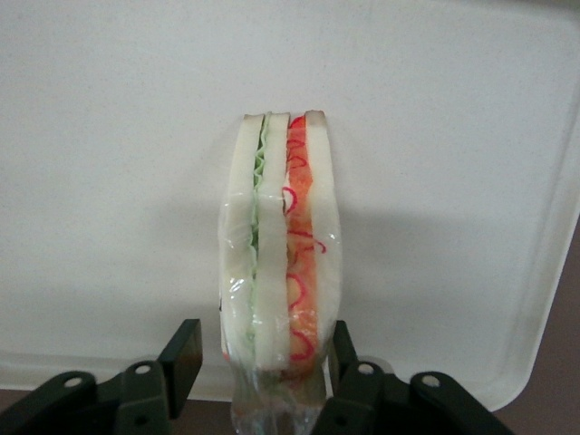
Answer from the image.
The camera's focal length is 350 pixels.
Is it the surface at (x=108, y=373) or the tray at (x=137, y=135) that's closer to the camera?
The tray at (x=137, y=135)
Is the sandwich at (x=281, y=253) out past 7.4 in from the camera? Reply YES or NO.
NO
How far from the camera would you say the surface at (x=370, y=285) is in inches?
9.0 in
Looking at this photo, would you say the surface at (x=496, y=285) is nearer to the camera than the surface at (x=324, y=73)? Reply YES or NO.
NO
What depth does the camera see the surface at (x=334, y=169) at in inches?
8.3 in
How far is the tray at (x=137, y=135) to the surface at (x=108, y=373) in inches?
6.3 in
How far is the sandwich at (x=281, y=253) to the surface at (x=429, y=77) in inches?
5.4 in
